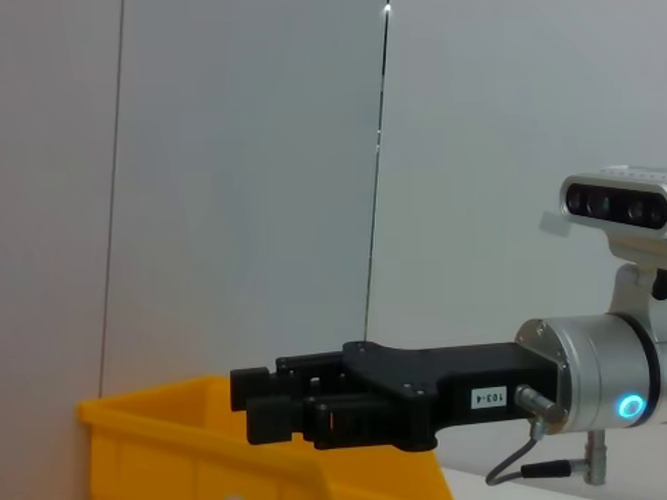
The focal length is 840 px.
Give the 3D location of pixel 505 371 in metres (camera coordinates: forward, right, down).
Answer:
(0.385, 0.079, 0.056)

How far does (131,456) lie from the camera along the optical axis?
21.12 inches

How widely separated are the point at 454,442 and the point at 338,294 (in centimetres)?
20.1

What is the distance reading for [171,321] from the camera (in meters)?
0.63

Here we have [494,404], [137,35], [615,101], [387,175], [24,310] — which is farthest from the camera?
[387,175]

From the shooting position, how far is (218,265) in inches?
26.63

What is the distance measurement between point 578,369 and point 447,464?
53.4 cm

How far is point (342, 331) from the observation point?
2.898ft

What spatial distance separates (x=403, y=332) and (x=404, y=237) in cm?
10.3

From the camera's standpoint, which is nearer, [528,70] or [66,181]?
[66,181]

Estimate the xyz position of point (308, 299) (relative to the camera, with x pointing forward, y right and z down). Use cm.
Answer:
(81.1, -2.5, 4.8)

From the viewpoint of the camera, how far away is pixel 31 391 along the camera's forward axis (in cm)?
51.6

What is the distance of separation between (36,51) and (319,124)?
1.118 feet

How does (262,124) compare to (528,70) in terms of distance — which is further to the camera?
(528,70)

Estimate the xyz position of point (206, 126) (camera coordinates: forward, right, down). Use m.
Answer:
(0.646, -0.098, -0.096)

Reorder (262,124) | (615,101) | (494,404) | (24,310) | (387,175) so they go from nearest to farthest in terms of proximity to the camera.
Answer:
(494,404), (24,310), (262,124), (615,101), (387,175)

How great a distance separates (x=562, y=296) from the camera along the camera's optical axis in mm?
839

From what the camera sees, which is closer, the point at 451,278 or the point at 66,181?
the point at 66,181

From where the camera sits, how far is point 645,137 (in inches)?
31.53

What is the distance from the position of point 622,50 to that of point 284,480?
0.55 meters

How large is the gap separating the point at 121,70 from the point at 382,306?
1.453 feet

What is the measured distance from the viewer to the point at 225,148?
671 millimetres

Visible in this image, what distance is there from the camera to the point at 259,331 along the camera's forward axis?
29.11 inches
